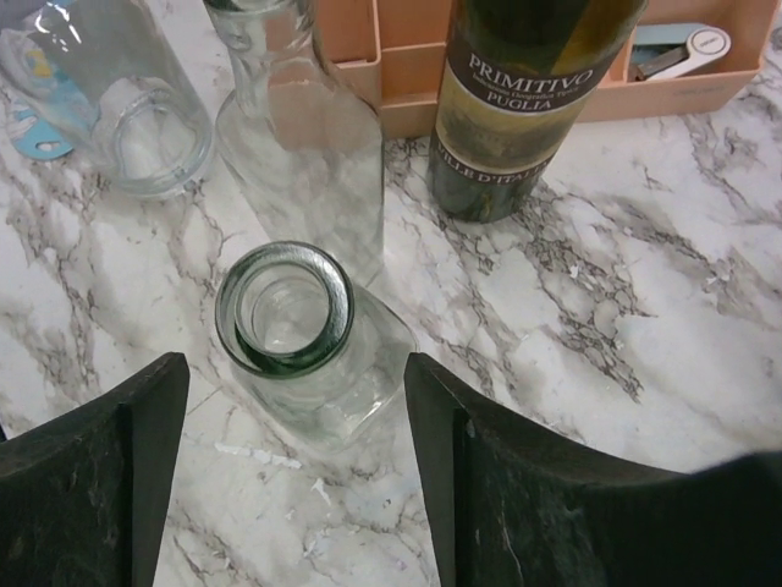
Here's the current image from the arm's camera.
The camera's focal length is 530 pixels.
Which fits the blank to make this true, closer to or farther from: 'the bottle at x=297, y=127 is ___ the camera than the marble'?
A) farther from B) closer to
B) closer to

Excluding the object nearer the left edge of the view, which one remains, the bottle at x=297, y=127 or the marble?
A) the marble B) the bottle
A) the marble

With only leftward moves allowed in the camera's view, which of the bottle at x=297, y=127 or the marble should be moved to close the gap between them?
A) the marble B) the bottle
A) the marble

